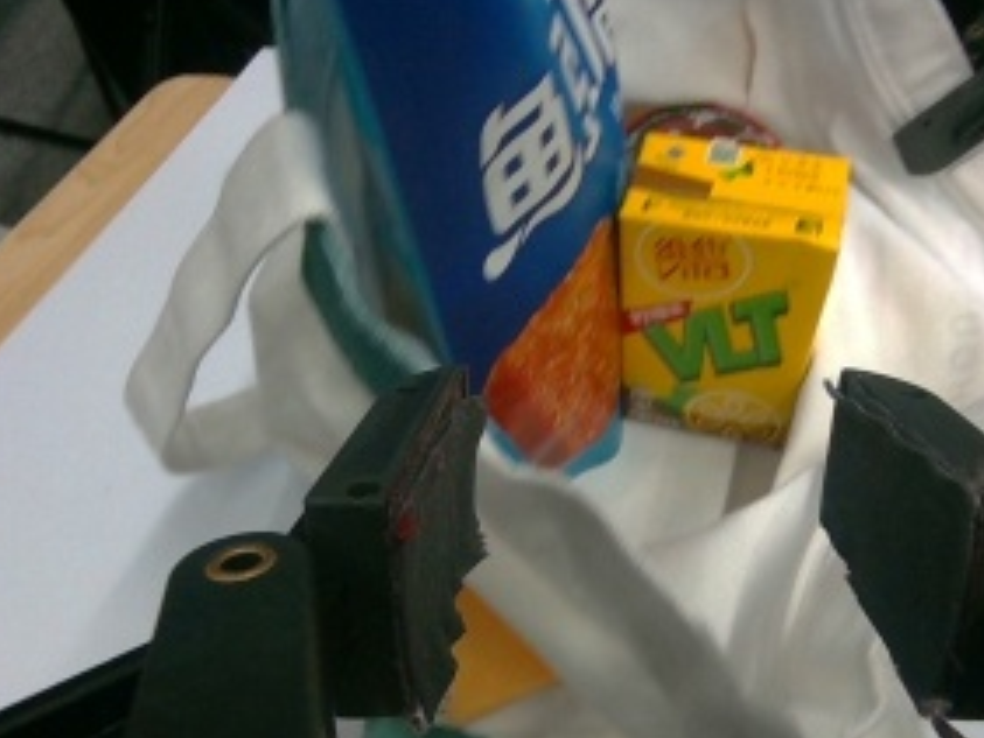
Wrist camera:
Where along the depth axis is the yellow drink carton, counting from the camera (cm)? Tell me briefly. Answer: That's 21.8 centimeters.
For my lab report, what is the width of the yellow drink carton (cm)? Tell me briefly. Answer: 6.1 centimeters
